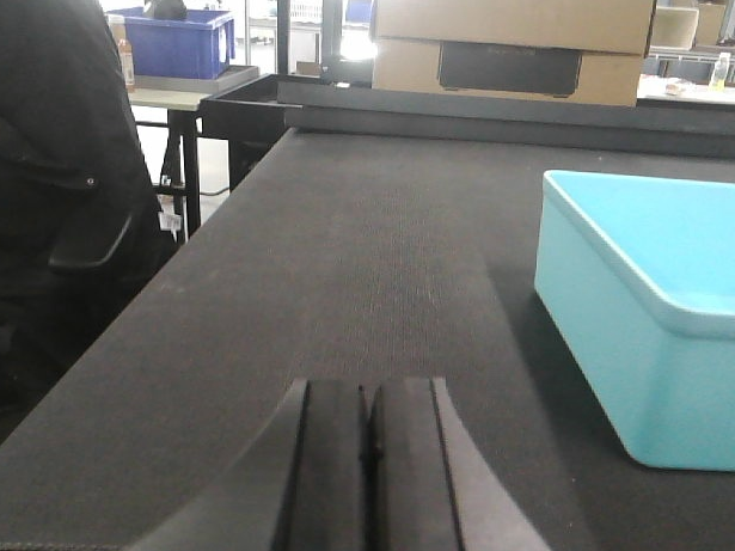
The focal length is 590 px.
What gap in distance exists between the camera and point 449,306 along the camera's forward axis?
493mm

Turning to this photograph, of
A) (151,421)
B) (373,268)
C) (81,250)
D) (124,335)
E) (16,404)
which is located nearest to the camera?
(151,421)

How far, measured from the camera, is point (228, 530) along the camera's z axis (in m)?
0.071

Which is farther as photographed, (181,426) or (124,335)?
(124,335)

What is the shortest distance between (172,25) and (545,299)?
1.370 m

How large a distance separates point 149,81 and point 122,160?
66.6 cm

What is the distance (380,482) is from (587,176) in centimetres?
44.9

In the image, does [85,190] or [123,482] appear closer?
[123,482]

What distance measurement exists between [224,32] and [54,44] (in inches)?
33.59

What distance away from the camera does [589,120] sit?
1029 millimetres

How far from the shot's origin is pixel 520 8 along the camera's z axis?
3.217ft

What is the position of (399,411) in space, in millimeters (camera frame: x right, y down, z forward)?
(5, 22, 97)

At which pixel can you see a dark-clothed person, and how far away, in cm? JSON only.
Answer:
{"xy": [54, 169], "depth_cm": 92.0}

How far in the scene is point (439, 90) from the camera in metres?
1.038

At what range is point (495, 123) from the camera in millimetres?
1035

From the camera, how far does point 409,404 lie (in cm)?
9.9

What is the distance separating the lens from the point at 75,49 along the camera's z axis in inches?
36.02

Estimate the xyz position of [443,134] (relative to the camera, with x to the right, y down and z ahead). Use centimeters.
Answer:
(13.5, -25.0, 103.9)
